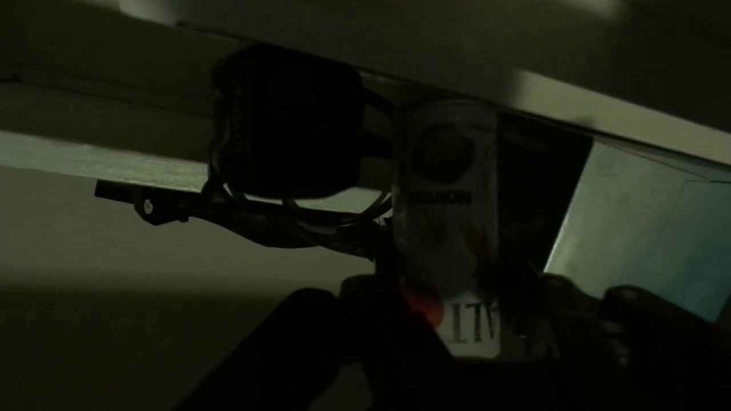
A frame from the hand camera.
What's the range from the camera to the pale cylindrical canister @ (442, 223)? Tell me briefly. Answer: It's about 14.7cm away.
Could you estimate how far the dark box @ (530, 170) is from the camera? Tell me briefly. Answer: Looks like 22.8cm.
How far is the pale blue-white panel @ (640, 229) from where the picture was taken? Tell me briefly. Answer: It's roughly 21.0cm from the lens.
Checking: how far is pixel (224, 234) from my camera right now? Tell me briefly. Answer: It's roughly 55.6cm from the lens.
